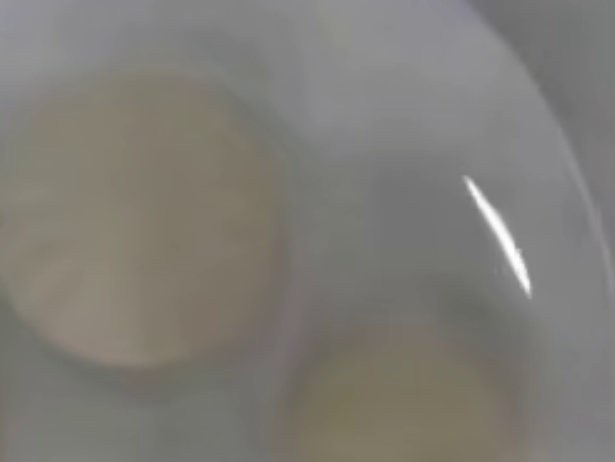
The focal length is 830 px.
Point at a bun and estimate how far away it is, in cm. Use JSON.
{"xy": [402, 430], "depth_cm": 26.2}
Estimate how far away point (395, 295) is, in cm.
25.8
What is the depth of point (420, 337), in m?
0.261
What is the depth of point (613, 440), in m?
0.277
